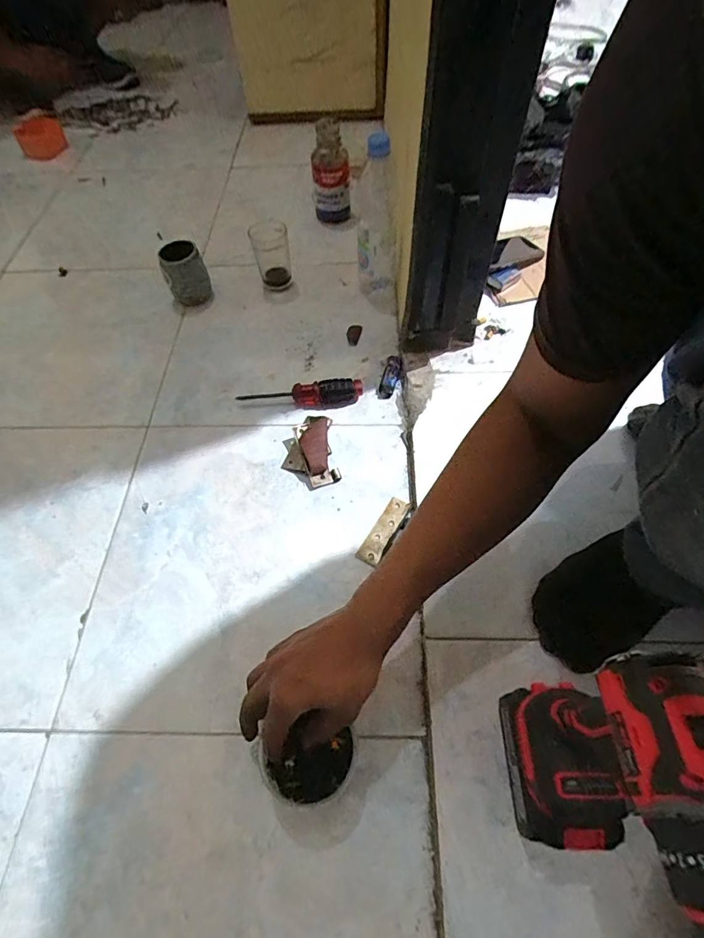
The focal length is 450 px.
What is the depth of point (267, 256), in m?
0.78
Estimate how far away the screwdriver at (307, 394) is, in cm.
67.5
